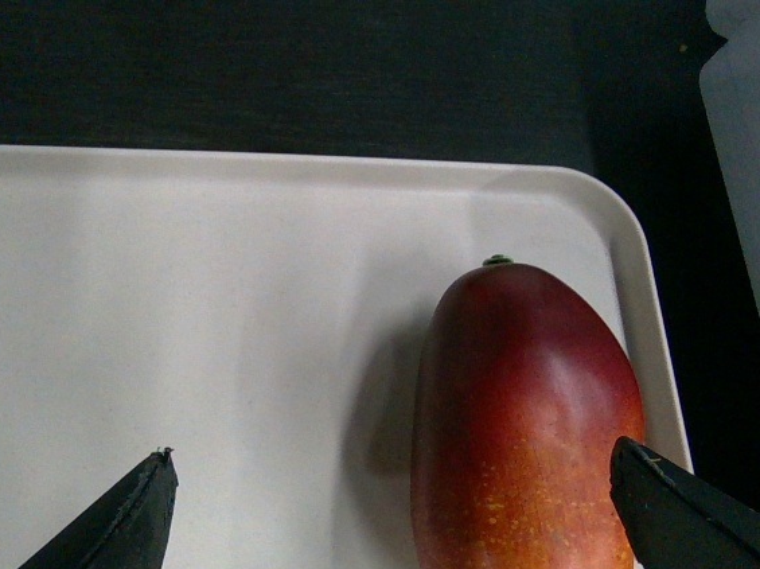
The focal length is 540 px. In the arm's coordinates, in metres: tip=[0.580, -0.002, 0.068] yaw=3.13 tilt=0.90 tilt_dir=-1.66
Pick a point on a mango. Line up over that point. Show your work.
Mango: pixel (525, 459)
Going straight down, the gripper lands at: (346, 492)
Error right in the image ≈ 0.038 m
Error up in the image ≈ 0.002 m
Image right, in the arm's axes = (cos(yaw), sin(yaw)) = (cos(3.13), sin(3.13)) = (-1.000, 0.012)
Image up, in the arm's axes = (-sin(yaw), cos(yaw)) = (-0.012, -1.000)
Move = error right * image right + error up * image up = 0.038 * (-1.000, 0.012) + 0.002 * (-0.012, -1.000) = (-0.038, -0.002) m
Goal = tip + move = (0.580, -0.002) + (-0.038, -0.002) = (0.542, -0.004) m
Distance to move = sqrt((-0.038)^2 + (-0.002)^2) = 0.038 m
Already lined up (within 0.02 m)? 0.038 >= 0.02, so no
